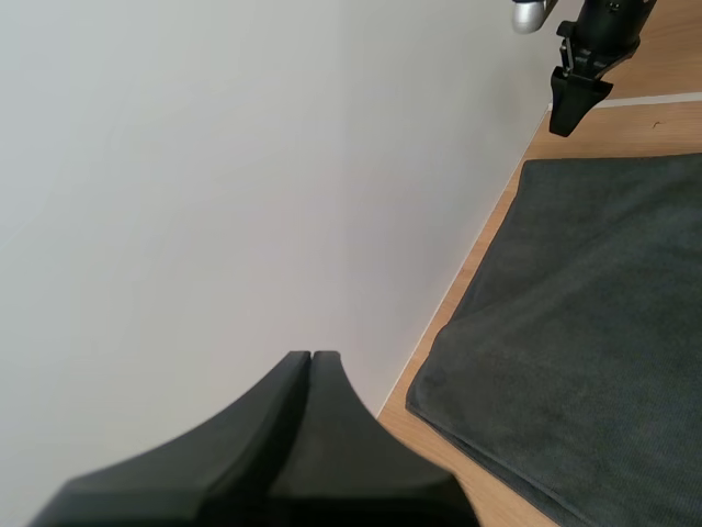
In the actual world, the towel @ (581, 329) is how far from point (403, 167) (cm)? 25.6 centimetres
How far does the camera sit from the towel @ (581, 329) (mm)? 434 millimetres
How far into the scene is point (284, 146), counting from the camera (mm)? 393 millimetres
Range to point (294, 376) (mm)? 100 millimetres
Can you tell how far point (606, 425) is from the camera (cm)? 37.7 centimetres
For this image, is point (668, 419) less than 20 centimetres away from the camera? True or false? false
